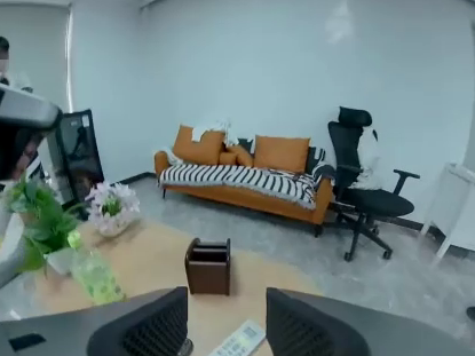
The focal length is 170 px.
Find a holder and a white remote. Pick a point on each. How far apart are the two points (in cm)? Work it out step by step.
Holder: at (207, 266), depth ≈ 37.3 cm
White remote: at (236, 348), depth ≈ 29.6 cm
Gap in the image plane ≈ 17.3 cm
Depth gap = 37.3 - 29.6 = 7.7 cm
Total distance = sqrt(gap in the image plane^2 + depth gap^2) = sqrt(17.3^2 + 7.7^2) = 18.9 cm
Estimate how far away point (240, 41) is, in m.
1.417
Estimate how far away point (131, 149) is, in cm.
229.9
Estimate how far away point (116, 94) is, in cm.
184.7
